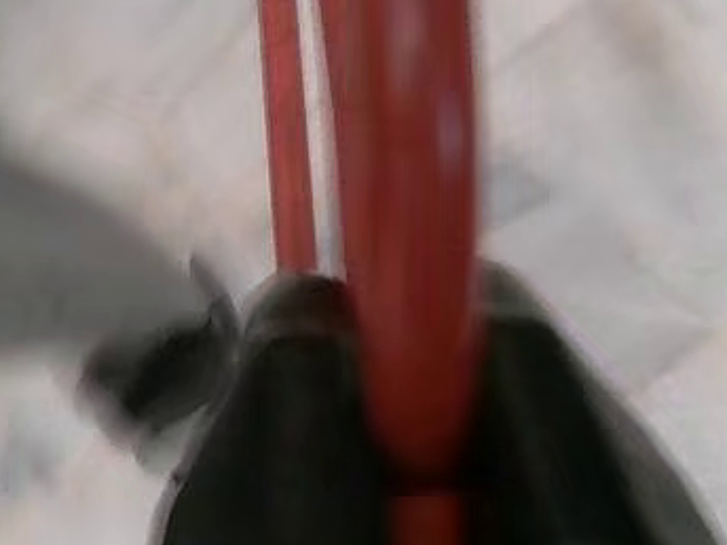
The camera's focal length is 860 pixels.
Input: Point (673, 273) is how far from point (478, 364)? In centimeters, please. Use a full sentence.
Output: The straight-line distance between point (478, 364) and point (673, 273) is 72.3 cm.
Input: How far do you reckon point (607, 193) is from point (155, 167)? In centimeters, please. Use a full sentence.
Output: Measured point to point, point (607, 193) and point (155, 167) are 47.2 cm apart.
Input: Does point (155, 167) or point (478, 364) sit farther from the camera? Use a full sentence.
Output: For point (155, 167) versus point (478, 364), the deeper object is point (155, 167).
